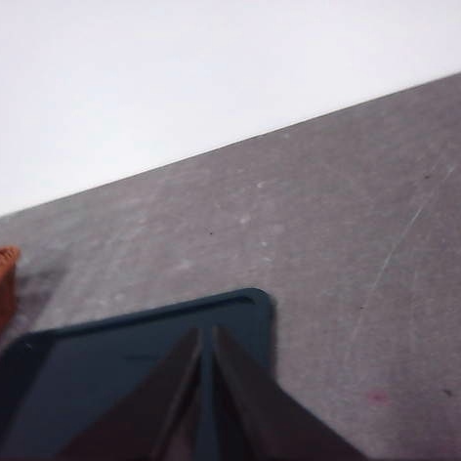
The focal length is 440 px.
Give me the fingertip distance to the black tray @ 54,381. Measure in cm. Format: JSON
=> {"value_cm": 29.3}
